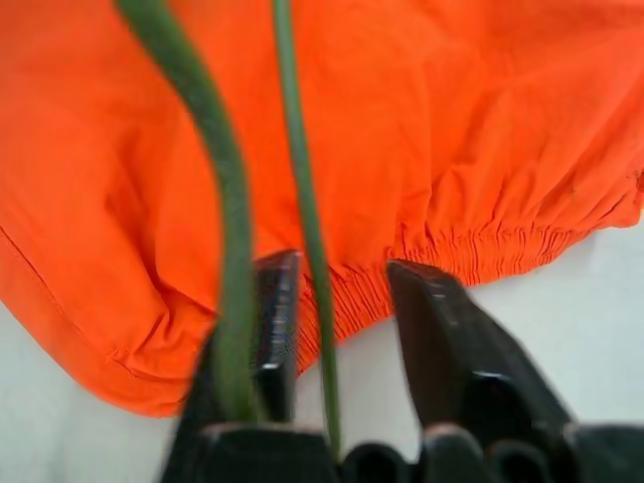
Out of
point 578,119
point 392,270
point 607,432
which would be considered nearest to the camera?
point 607,432

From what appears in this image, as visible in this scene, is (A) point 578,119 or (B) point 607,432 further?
(A) point 578,119

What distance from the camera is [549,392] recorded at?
2.47 inches

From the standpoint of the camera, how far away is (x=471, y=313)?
0.069 metres

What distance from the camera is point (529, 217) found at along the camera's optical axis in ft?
0.472

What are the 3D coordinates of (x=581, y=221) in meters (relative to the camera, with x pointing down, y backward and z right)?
(-0.007, -0.151, 0.101)

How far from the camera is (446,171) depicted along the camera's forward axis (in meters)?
0.136

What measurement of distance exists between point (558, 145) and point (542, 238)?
34 millimetres

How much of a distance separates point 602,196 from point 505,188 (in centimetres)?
4.1

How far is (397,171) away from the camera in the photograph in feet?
0.418

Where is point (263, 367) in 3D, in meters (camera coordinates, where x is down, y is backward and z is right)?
(0.020, -0.062, -0.008)

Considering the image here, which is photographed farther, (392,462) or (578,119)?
(578,119)

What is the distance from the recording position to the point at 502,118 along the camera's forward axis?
139mm

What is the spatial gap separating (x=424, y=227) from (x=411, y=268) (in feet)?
0.166

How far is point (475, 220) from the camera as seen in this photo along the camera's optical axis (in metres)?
0.139

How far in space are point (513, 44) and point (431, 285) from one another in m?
0.108

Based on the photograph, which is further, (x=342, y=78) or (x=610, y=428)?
(x=342, y=78)

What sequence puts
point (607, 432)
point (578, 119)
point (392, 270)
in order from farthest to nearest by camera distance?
point (578, 119)
point (392, 270)
point (607, 432)

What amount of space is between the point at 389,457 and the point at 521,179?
116 mm

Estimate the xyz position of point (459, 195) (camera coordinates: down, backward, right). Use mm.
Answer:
(-16, -137, 49)

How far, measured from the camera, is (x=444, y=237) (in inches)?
5.37

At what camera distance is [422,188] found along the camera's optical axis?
130mm

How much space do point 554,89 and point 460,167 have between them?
1.79 inches
